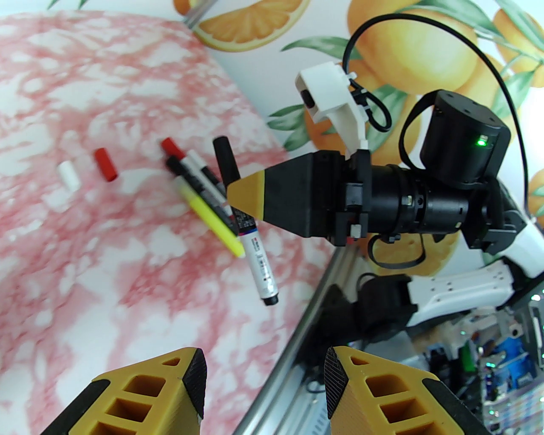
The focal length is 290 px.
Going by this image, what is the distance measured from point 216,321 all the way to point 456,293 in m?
0.324

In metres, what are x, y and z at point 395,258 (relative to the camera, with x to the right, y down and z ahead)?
(0.334, 0.100, 0.672)

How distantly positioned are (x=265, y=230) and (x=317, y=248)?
0.142 metres

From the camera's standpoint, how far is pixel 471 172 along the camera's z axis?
169 mm

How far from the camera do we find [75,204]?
0.777 feet

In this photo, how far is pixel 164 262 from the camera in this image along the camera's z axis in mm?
290

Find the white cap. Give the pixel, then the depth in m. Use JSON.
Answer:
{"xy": [69, 176], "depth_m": 0.231}

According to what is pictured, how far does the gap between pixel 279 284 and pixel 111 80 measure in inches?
15.53

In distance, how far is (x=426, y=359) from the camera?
751mm

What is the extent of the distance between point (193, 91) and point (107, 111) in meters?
0.210

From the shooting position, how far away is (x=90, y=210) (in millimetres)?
249

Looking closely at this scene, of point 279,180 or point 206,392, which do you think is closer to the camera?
point 279,180

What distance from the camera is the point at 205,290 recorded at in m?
0.312

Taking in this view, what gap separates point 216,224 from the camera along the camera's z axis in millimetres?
359

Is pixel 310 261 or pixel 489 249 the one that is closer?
pixel 489 249

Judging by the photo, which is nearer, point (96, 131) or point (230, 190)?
point (230, 190)

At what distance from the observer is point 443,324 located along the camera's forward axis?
0.643m

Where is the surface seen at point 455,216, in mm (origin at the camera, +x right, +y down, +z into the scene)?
(162, -2, 201)
